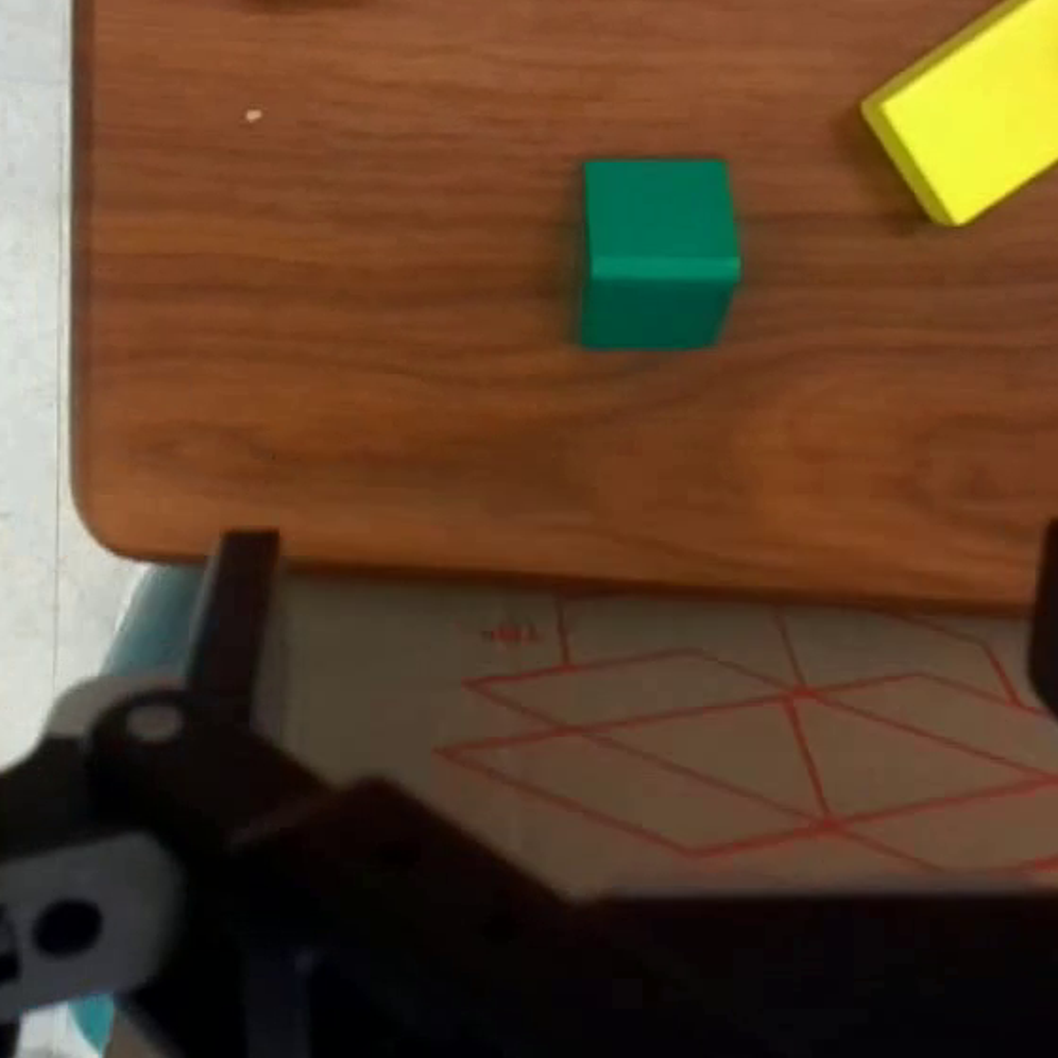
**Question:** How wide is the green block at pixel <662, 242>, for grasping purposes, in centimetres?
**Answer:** Approx. 2.9 centimetres.

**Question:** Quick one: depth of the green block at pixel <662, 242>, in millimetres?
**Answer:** Approx. 266 millimetres.

